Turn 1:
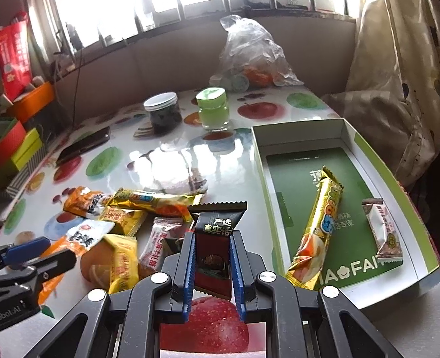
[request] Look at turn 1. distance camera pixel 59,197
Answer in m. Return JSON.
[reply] {"result_m": 0.301}
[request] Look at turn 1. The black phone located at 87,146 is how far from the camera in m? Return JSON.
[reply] {"result_m": 0.412}
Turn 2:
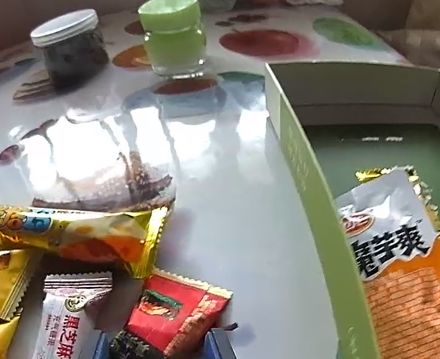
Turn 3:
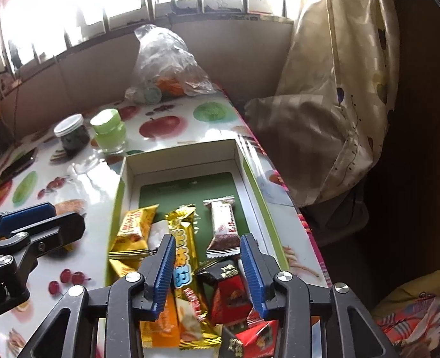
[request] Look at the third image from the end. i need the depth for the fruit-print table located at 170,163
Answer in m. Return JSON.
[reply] {"result_m": 0.311}
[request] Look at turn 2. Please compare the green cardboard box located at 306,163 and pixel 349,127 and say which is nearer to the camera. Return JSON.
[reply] {"result": "green cardboard box located at 306,163"}
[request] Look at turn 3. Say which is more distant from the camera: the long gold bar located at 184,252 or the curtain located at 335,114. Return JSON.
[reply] {"result": "curtain"}
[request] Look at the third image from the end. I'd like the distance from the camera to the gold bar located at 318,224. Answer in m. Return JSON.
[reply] {"result_m": 0.163}
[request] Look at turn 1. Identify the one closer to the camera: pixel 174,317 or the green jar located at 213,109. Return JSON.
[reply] {"result": "pixel 174,317"}
